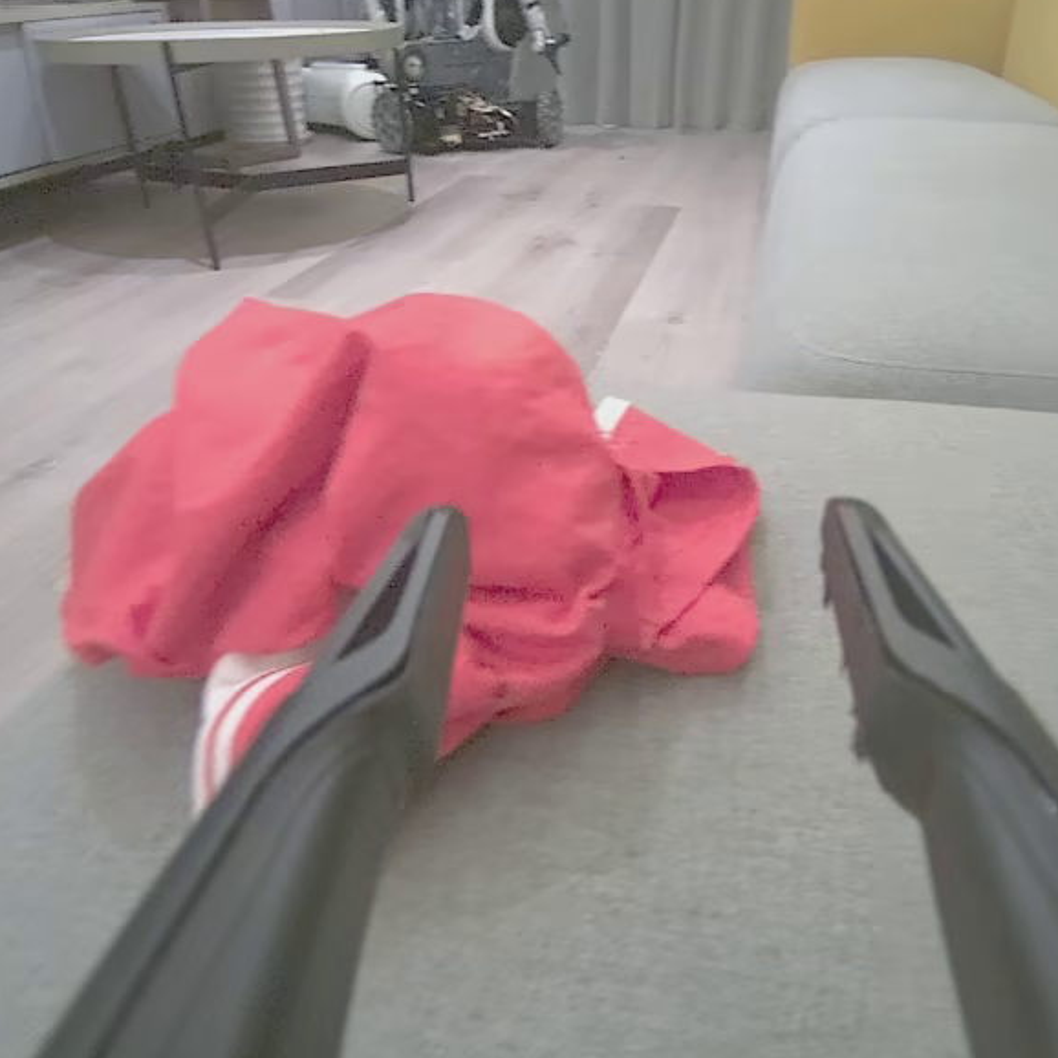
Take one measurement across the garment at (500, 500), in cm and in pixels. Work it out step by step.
Real size ≈ 22.6 cm
Edges: (74, 573), (732, 461)
Size in pixels = √((732 - 74)² + (573 - 461)²) = 667 px
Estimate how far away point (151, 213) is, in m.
2.349
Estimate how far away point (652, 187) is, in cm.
264.5
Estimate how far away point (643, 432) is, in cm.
35.8
